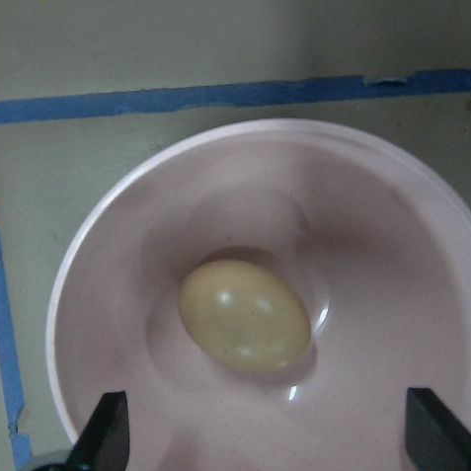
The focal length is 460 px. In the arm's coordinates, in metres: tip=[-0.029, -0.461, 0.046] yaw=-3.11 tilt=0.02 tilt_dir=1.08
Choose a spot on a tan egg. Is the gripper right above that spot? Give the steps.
Tan egg: at (245, 314)
Spot straight below the gripper: (259, 372)
Gap right in the picture ≈ -0.005 m
Gap up in the picture ≈ 0.025 m
Picture right, in the arm's axes = (cos(yaw), sin(yaw)) = (cos(-3.11), sin(-3.11)) = (-1.000, -0.032)
Picture up, in the arm's axes = (-sin(yaw), cos(yaw)) = (0.032, -1.000)
Move = gap right × picture right + gap up × picture up = -0.005 × (-1.000, -0.032) + 0.025 × (0.032, -1.000) = (0.006, -0.025) m
Target = tip + move = (-0.029, -0.461) + (0.006, -0.025) = (-0.023, -0.486) m
Distance to move = √(0.006² + (-0.025)²) = 0.026 m
Lined up (within 0.02 m)? 0.026 ≥ 0.02, so no
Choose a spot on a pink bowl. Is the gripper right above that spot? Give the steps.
Pink bowl: at (403, 248)
Spot straight below the gripper: (259, 372)
Gap right in the picture ≈ 0.057 m
Gap up in the picture ≈ 0.050 m
Picture right, in the arm's axes = (cos(yaw), sin(yaw)) = (cos(-3.11), sin(-3.11)) = (-1.000, -0.032)
Picture up, in the arm's axes = (-sin(yaw), cos(yaw)) = (0.032, -1.000)
Move = gap right × picture right + gap up × picture up = 0.057 × (-1.000, -0.032) + 0.050 × (0.032, -1.000) = (-0.055, -0.052) m
Target = tip + move = (-0.029, -0.461) + (-0.055, -0.052) = (-0.084, -0.513) m
Distance to move = √((-0.055)² + (-0.052)²) = 0.076 m
Lined up (within 0.02 m)? 0.076 ≥ 0.02, so no
